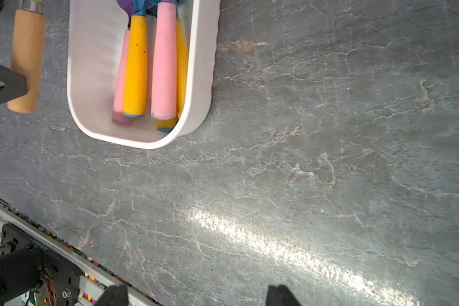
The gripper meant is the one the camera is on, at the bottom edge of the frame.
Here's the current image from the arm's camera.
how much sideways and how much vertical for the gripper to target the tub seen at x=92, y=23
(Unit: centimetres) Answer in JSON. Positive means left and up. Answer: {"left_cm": 11.9, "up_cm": 5.2}
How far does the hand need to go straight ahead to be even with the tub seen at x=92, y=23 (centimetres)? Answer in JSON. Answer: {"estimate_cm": 29.1}
